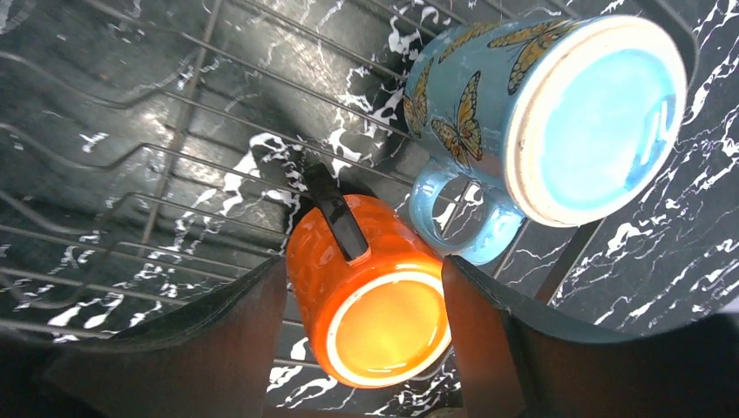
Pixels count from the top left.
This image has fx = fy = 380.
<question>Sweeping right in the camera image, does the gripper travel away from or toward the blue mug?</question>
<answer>toward</answer>
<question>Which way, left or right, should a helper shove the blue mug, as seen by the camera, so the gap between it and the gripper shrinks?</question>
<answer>left</answer>
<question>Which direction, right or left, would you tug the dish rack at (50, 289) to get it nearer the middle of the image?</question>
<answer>right</answer>
